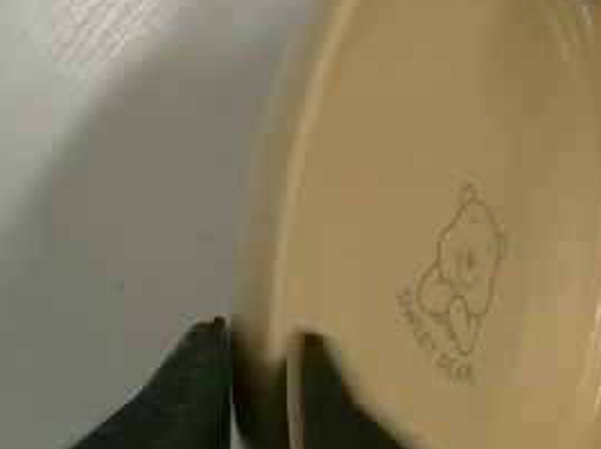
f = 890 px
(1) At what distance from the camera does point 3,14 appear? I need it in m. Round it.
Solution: ~0.33 m
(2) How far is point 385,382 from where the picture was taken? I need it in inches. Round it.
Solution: ~8 in
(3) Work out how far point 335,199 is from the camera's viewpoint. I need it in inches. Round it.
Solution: ~7 in
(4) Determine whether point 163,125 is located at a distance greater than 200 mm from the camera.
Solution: yes
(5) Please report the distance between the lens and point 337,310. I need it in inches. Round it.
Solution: ~7 in
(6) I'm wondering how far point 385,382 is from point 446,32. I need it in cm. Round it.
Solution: ~8 cm
